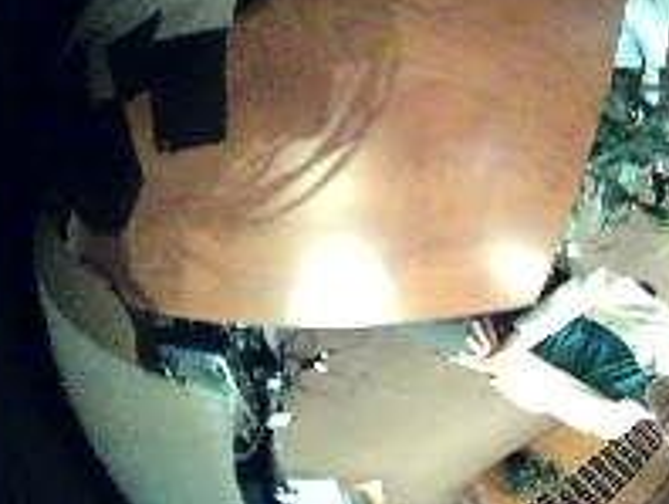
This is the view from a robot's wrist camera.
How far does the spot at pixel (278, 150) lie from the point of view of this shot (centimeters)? About 22.3 cm.
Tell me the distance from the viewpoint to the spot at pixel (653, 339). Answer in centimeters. I'd say 28.0 cm.
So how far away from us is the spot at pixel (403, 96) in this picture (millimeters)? The spot at pixel (403, 96) sits about 195 mm away.
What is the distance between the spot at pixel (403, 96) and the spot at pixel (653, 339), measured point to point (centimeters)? Straight line: 82.5 cm.
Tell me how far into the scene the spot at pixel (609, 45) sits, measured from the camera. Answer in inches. The depth is 4.7 in.
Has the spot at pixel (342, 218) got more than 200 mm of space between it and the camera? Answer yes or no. Yes.
